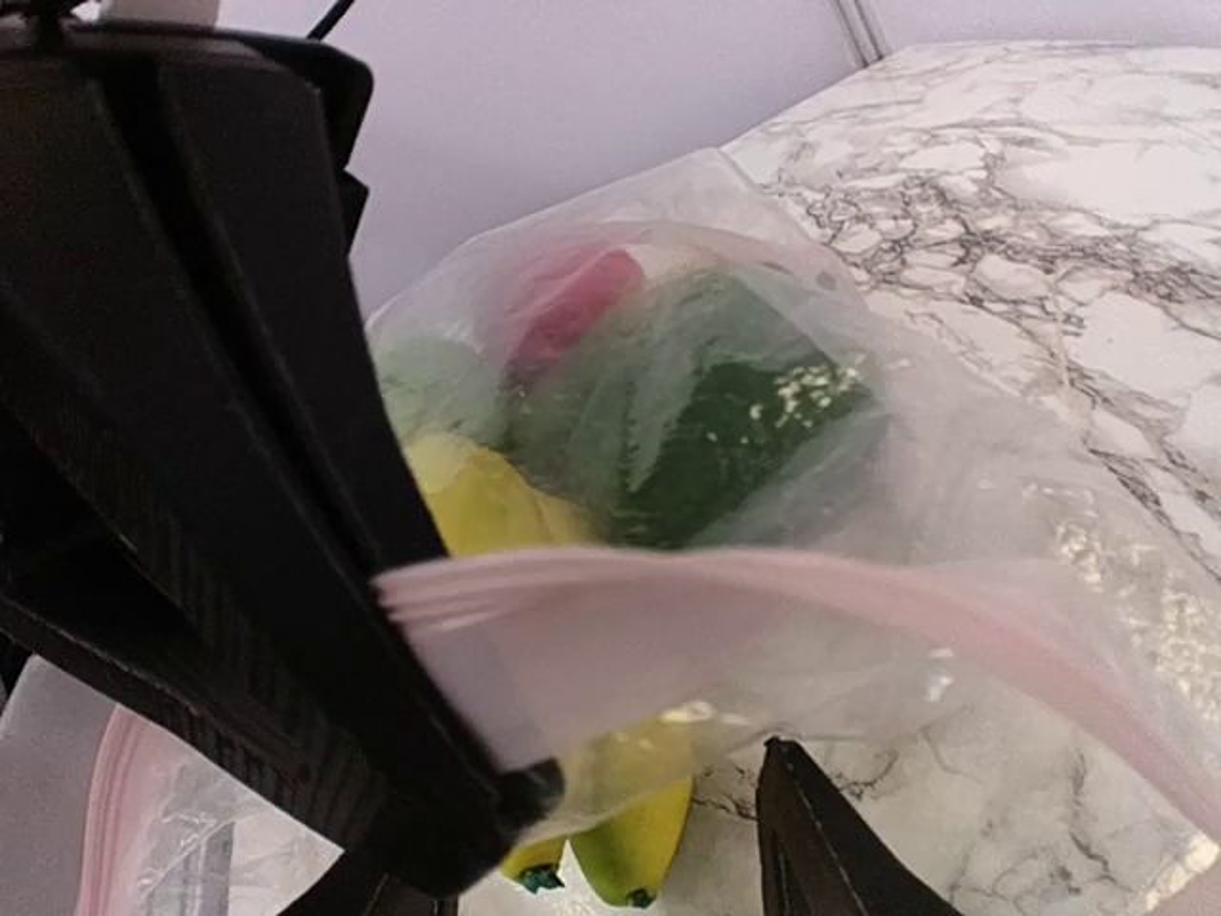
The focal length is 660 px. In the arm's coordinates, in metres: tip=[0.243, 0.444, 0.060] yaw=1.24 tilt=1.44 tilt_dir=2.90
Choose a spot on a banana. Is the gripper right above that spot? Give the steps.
Banana: at (624, 857)
Going straight down, the gripper lands at: (728, 869)
Offset right in the picture ≈ -0.015 m
Offset up in the picture ≈ 0.001 m
Picture right, in the arm's axes = (cos(yaw), sin(yaw)) = (cos(1.24), sin(1.24)) = (0.325, 0.946)
Picture up, in the arm's axes = (-sin(yaw), cos(yaw)) = (-0.946, 0.325)
Move = offset right × picture right + offset up × picture up = -0.015 × (0.325, 0.946) + 0.001 × (-0.946, 0.325) = (-0.006, -0.014) m
New position = tip + move = (0.243, 0.444) + (-0.006, -0.014) = (0.237, 0.430) m
Distance to move = √((-0.006)² + (-0.014)²) = 0.015 m
Lined up (within 0.02 m)? 0.015 < 0.02, so yes
